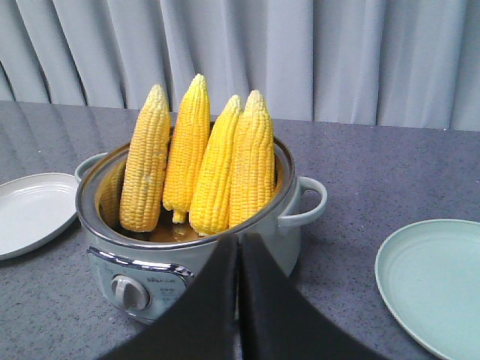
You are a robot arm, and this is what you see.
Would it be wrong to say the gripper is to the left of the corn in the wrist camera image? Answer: Yes.
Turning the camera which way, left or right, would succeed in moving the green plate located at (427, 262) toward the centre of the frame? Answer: Right.
